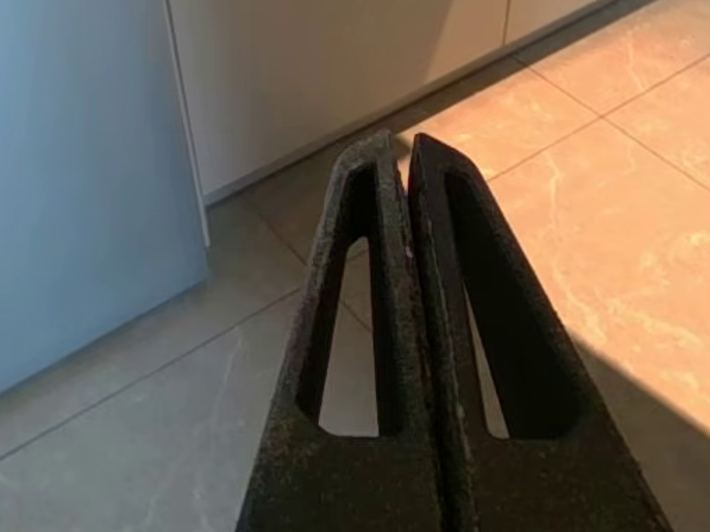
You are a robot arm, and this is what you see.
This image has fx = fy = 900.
Operator: the depth at point (x=62, y=178)?
a) 2.01 m
b) 1.04 m
Robot: b
Operator: Which one's further back, point (x=179, y=439) or point (x=471, y=13)?
a) point (x=471, y=13)
b) point (x=179, y=439)
Robot: a
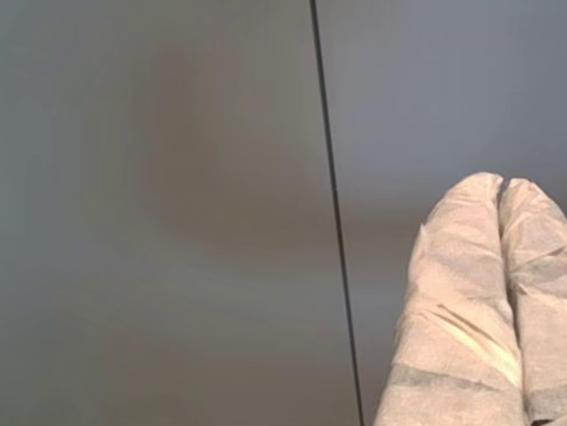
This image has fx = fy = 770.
Operator: the depth at the beige cabinet doors @ (x=145, y=109)?
a) 0.67 m
b) 1.37 m
Robot: a
Operator: Which one's further back, point (x=254, y=179) or point (x=248, y=399)?
a) point (x=254, y=179)
b) point (x=248, y=399)
Robot: b
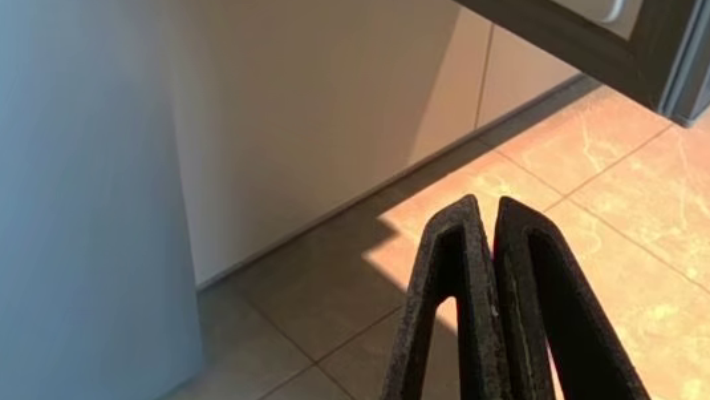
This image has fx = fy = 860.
Operator: the depth at point (x=181, y=188)?
a) 1.02 m
b) 0.33 m
c) 1.80 m
d) 0.58 m
Robot: a
Operator: Which one's further back, point (x=554, y=137) or point (x=696, y=346)?
a) point (x=554, y=137)
b) point (x=696, y=346)
Robot: a
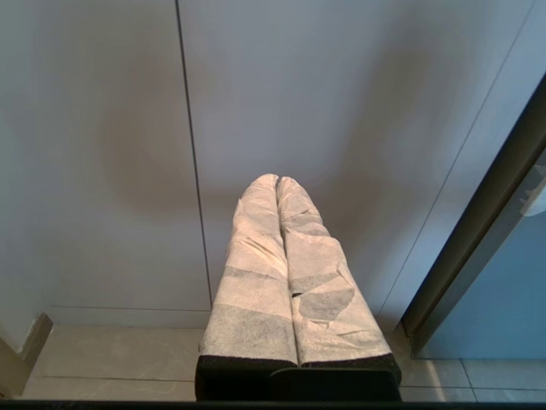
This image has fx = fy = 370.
Operator: the depth at the cabinet doors @ (x=107, y=142)?
a) 0.30 m
b) 0.61 m
Robot: b
Operator: Which one's further back, point (x=130, y=184) or point (x=481, y=184)?
a) point (x=481, y=184)
b) point (x=130, y=184)
Robot: a
